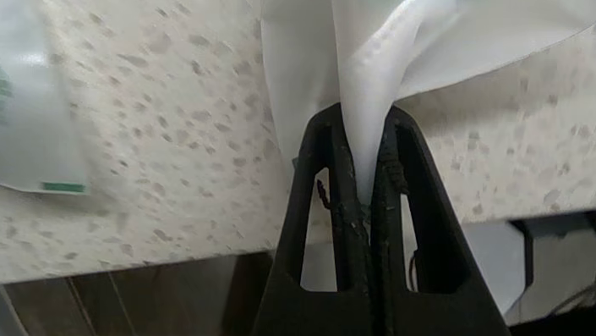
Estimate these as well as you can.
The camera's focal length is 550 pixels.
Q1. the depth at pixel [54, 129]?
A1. ~0.124 m

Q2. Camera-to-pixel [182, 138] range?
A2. ~0.140 m

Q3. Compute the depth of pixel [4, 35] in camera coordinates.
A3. ~0.116 m

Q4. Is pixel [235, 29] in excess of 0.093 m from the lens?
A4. yes

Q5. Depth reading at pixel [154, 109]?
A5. ~0.137 m

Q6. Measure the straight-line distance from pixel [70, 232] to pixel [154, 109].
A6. ~0.048 m

